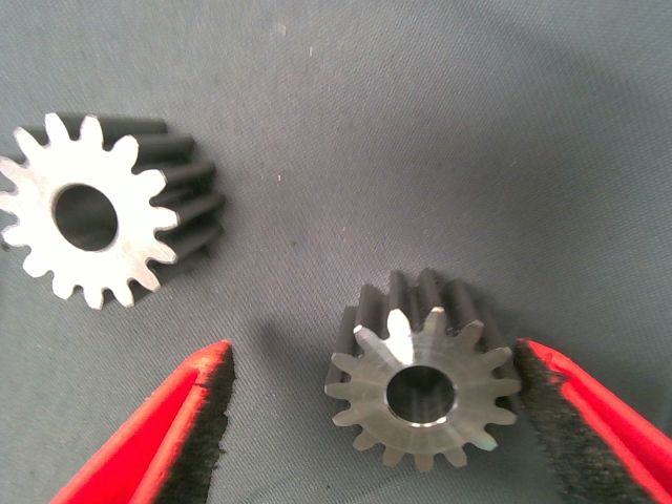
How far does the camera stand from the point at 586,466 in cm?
7.0

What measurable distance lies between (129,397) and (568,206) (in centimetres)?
13.4

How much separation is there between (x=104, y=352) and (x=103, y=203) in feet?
0.171

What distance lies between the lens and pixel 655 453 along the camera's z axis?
6.2cm

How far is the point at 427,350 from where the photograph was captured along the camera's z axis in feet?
0.265

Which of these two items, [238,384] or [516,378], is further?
[238,384]

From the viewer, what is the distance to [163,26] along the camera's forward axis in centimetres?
9.2

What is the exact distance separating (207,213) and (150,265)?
0.076 feet

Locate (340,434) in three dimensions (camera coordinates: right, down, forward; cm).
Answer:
(0.1, 5.2, 11.9)

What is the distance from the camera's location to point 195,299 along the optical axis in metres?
0.111

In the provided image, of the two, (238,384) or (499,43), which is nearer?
(499,43)

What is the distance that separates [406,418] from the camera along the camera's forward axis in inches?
3.44

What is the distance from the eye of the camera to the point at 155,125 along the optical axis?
94mm

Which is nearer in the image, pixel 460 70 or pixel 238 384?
pixel 460 70

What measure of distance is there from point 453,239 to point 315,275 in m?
0.036

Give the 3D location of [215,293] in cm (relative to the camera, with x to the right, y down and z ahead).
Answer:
(-3.3, 0.9, 11.0)

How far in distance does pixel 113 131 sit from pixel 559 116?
0.094 metres

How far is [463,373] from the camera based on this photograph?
8.2 centimetres

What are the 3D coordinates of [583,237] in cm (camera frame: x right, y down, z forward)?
(5.8, -0.5, 9.6)

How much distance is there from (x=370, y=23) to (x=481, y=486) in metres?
0.128

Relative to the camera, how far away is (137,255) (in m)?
0.082
